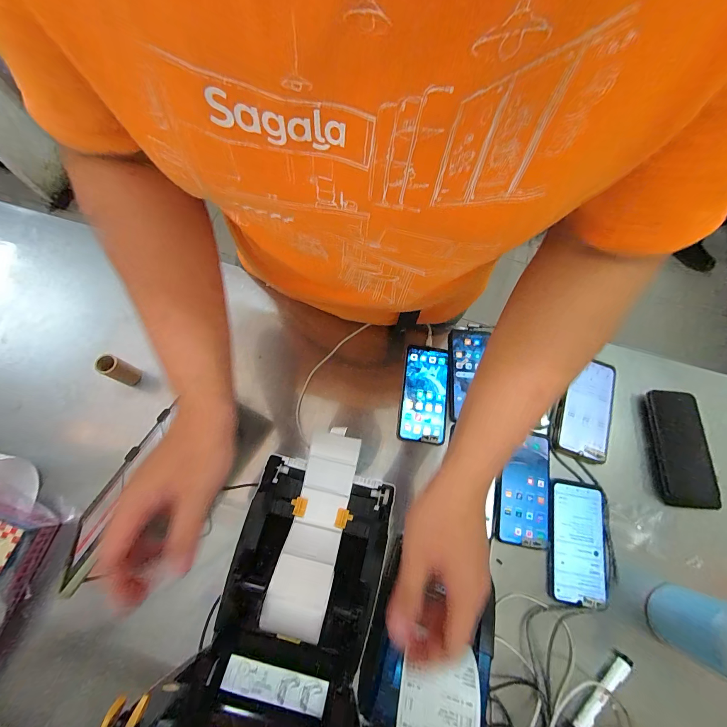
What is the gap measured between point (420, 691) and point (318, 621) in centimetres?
12.7

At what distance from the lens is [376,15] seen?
14.0 cm

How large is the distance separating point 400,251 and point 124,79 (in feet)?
0.642

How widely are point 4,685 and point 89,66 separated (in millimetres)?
748

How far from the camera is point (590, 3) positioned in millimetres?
132

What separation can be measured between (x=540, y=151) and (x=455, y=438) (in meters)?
0.227

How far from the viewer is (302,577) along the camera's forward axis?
0.361 meters

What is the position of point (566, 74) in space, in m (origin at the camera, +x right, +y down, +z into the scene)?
(0.095, -0.135, 0.153)

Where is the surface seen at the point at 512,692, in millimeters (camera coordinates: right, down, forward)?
(192, 425, 423)

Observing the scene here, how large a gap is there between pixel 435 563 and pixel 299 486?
215mm

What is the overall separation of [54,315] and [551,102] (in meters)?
0.782

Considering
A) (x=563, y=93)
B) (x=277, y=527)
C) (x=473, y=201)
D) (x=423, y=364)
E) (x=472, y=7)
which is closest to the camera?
(x=472, y=7)

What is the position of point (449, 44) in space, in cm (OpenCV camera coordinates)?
(3.8, -14.0, 14.4)

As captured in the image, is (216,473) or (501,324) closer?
(216,473)

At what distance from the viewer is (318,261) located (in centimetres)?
31.7

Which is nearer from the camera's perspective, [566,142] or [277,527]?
[566,142]

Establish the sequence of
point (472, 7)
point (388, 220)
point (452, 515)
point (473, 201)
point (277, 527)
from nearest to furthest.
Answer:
1. point (472, 7)
2. point (473, 201)
3. point (388, 220)
4. point (452, 515)
5. point (277, 527)

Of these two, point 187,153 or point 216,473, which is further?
point 216,473

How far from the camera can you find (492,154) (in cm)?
18.3

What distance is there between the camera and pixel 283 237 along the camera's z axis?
293 mm

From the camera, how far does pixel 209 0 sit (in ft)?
0.473

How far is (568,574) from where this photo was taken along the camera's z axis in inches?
17.98

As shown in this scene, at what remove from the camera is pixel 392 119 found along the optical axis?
0.568 ft
